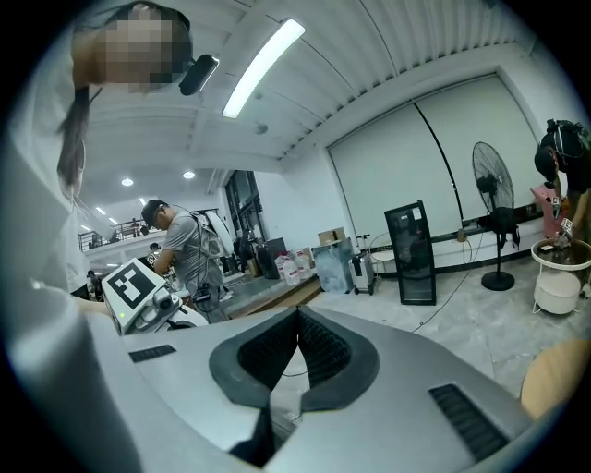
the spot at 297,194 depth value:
3.14m
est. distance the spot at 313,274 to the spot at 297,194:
1.85m
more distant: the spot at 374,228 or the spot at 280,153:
the spot at 280,153
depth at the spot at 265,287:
2.54m
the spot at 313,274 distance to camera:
2.93m
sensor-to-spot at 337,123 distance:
2.06m
